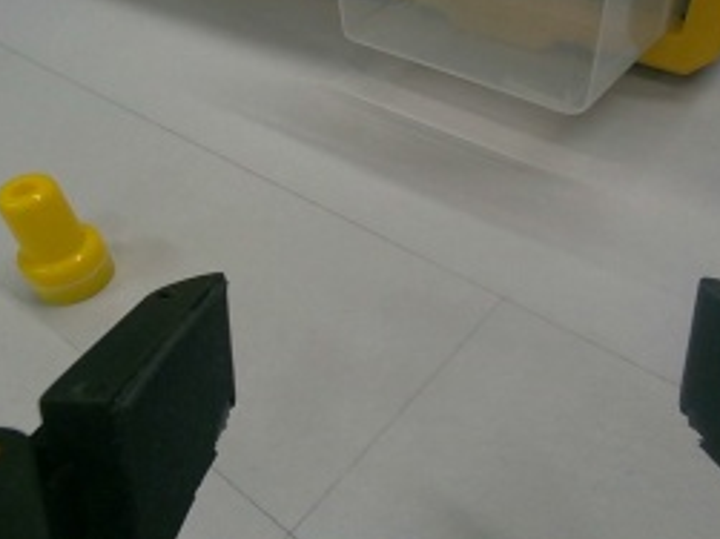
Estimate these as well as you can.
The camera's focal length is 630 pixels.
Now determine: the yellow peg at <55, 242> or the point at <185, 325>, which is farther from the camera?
The yellow peg at <55, 242> is further away.
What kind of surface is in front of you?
It is a flat, pale grey surface marked with thin straight lines.
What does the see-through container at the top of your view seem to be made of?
It seems to be made of clear, slightly cloudy plastic.
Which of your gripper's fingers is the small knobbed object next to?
It is next to my left gripper finger, just beyond it in view.
